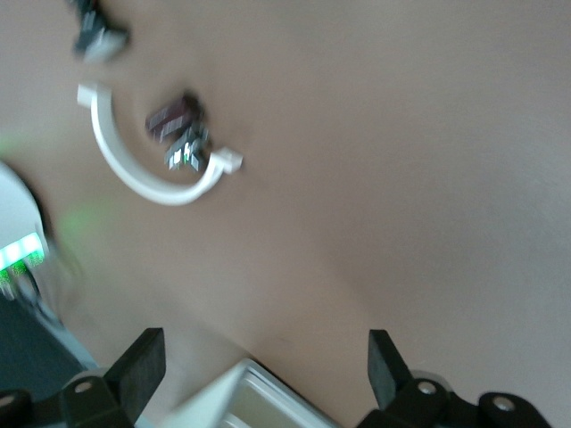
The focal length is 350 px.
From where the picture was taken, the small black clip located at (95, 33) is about 324 mm away.
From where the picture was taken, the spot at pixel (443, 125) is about 286 mm away.
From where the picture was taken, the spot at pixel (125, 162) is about 412 mm away.
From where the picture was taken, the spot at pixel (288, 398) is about 530 mm away.
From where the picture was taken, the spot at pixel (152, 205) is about 451 mm away.
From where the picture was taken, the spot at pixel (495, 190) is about 296 mm away.
